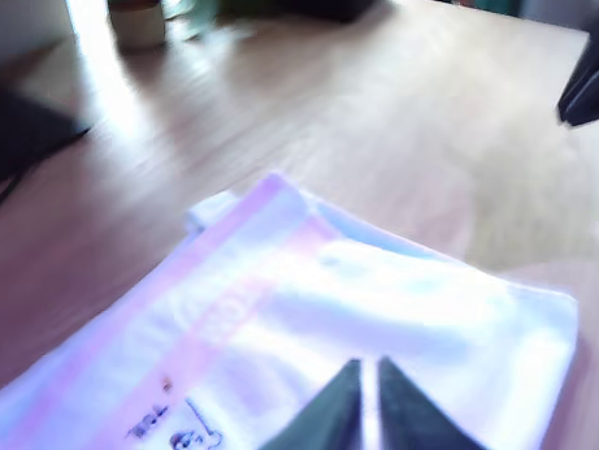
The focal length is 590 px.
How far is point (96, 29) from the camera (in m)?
0.654
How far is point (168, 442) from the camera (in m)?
0.272
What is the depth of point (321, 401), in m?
0.108
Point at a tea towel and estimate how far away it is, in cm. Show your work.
Location: (316, 321)
Edges: (65, 340), (577, 316)
Apparent span = √((577 − 65)² + (340 − 316)²) = 513 px
Physical span ≈ 29.4 cm
Depth = focal length × physical span / apparent span = 590 × 29.4 / 513 = 33.8 cm
